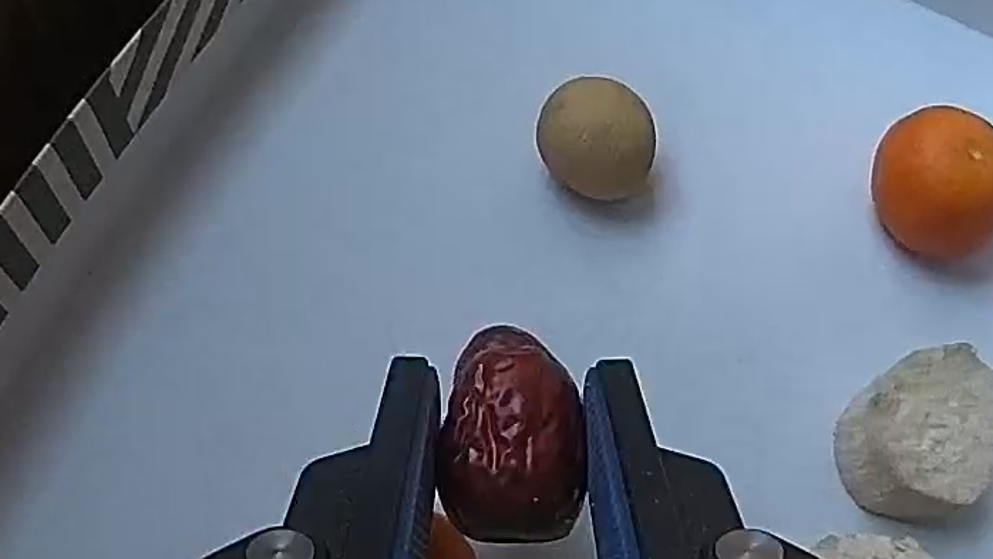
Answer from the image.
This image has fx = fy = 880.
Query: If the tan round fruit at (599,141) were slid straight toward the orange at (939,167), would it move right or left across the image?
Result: right
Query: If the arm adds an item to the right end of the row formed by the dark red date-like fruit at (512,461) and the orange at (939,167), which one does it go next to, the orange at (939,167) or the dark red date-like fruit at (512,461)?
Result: the orange
